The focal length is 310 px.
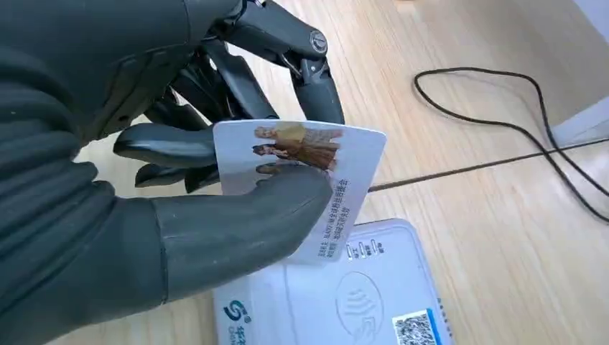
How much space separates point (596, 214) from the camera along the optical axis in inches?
12.02

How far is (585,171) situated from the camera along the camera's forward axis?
32.5 cm

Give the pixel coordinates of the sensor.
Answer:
(337, 295)

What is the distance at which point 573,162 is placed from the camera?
32.8 cm

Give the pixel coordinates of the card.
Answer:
(361, 159)

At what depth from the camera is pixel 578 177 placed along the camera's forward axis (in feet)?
1.056
